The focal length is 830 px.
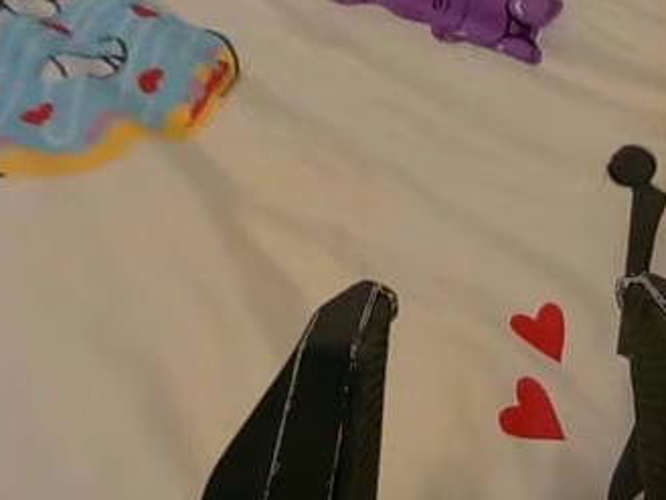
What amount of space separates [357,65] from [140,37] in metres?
0.11

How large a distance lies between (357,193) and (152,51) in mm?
133

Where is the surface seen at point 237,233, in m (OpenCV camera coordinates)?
(-0.037, -0.007, 0.343)

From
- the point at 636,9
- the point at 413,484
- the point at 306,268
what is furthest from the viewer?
the point at 636,9

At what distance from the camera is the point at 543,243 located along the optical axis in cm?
31.9

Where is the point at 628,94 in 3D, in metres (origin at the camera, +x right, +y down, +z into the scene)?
(0.131, -0.069, 0.354)

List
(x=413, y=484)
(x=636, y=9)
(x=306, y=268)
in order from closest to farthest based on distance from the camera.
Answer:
(x=413, y=484), (x=306, y=268), (x=636, y=9)

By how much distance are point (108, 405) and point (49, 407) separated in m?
0.02

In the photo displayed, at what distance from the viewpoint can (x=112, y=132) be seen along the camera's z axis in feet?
1.24

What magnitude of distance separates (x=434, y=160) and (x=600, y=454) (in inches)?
5.61

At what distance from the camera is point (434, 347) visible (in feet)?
1.00

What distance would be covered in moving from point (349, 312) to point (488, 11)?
336mm

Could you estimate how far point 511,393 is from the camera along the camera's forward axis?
28.9 cm

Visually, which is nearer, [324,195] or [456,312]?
[456,312]

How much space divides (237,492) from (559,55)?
34.1 centimetres

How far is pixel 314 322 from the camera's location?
0.325 ft

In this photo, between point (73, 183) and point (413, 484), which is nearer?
point (413, 484)

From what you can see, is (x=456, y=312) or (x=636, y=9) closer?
(x=456, y=312)

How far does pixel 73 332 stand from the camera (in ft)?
1.04

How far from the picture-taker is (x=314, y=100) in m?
0.39

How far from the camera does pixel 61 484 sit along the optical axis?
11.11 inches

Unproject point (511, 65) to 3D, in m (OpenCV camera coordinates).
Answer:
(0.083, -0.086, 0.379)

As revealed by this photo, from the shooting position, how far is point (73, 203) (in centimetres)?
35.4
